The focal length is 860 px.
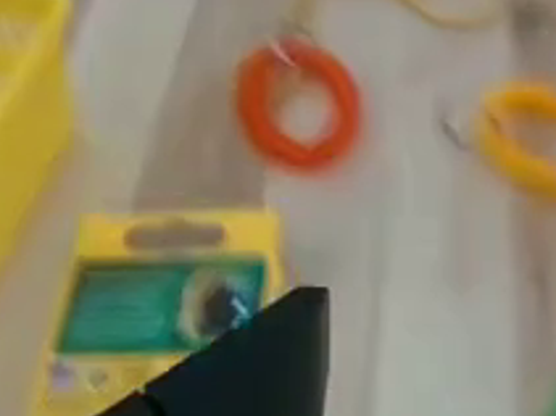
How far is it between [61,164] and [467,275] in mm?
153

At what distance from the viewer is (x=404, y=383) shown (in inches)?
10.31

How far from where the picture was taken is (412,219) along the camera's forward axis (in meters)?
0.294

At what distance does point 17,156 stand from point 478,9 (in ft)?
0.616

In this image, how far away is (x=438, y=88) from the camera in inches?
12.86

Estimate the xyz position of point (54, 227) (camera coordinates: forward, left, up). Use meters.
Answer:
(0.313, 0.075, -0.006)

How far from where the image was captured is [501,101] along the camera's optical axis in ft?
1.035

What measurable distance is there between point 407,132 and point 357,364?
0.309 ft

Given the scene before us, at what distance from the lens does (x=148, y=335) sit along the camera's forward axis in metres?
0.270

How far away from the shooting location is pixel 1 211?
0.293 meters

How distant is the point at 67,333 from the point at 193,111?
101 millimetres

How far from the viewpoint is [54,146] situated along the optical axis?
318 mm

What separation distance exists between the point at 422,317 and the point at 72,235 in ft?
0.406

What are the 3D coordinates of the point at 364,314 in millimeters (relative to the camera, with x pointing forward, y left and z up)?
(277, -29, -34)

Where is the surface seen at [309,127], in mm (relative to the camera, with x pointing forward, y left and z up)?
(323, -13, 30)

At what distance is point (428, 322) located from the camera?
0.272 metres

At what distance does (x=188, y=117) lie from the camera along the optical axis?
334 millimetres
